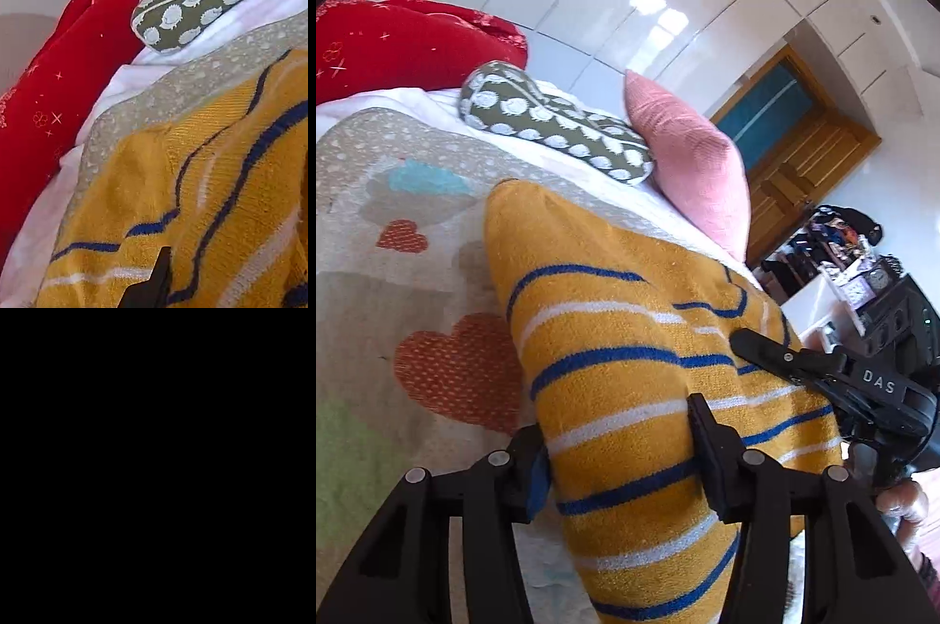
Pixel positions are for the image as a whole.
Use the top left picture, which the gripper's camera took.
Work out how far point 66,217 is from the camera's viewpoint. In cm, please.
52.6 cm.

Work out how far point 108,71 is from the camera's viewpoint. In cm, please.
71.2 cm.

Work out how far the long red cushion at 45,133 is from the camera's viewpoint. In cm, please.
68.1 cm.

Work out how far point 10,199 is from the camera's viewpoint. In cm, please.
68.7 cm.

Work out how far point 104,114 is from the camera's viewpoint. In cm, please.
59.9 cm.

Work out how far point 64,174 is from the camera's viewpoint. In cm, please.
68.5 cm.

